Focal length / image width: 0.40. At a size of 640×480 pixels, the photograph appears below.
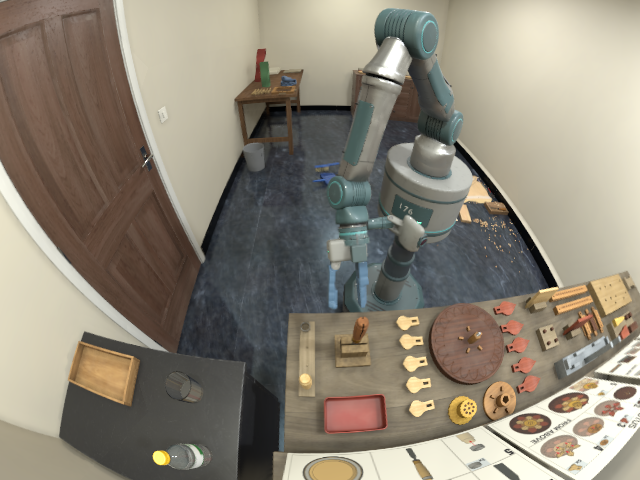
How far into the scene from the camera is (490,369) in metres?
0.588

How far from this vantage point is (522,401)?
20.24 inches

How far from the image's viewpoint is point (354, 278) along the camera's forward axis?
1589mm

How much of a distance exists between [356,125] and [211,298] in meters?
1.625

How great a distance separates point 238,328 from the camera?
5.053ft

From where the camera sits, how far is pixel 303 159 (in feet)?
9.727

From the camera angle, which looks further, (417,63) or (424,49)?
(417,63)

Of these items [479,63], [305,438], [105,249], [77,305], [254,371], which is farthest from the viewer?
[479,63]

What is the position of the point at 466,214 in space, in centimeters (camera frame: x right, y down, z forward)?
(148.2, -25.8, 227.6)

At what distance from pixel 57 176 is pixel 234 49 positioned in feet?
8.397

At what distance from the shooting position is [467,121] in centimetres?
303.4

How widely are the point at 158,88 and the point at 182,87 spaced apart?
315 millimetres

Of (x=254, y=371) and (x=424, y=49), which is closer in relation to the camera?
(x=424, y=49)

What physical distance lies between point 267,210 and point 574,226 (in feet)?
9.340

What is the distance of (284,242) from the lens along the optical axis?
205.4 centimetres

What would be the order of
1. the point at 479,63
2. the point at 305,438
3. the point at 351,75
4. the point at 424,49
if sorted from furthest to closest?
the point at 351,75 → the point at 479,63 → the point at 305,438 → the point at 424,49

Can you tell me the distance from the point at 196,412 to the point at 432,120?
1.095 m

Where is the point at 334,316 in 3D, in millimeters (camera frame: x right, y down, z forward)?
(45, 239, 769)

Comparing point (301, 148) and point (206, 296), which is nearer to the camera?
point (206, 296)

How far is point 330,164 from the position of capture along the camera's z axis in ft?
9.035

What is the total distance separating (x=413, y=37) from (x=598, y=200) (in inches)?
86.14

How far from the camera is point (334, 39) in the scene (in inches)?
128.47

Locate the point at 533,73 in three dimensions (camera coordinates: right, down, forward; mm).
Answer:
(2191, -1708, 1543)
